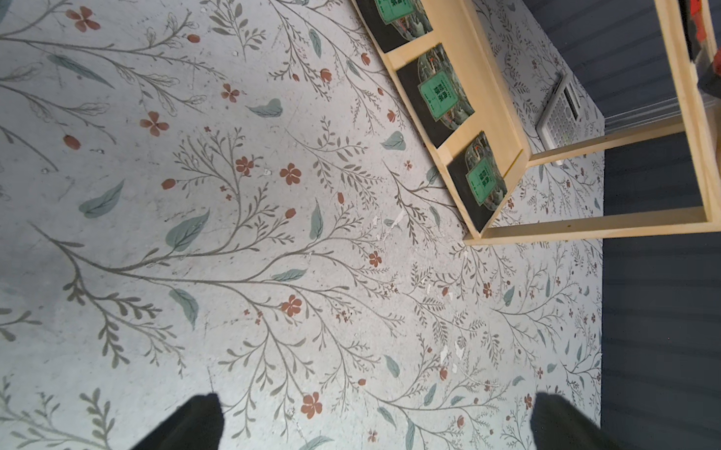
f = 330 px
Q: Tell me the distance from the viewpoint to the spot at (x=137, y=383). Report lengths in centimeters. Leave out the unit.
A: 19.7
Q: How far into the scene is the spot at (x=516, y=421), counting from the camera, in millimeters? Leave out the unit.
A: 415
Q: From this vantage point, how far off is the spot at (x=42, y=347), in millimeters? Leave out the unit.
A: 176
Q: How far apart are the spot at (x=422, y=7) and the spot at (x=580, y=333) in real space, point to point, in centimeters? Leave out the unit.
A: 53.2
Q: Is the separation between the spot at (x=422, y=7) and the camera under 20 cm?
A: no
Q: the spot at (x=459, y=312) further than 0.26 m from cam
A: yes
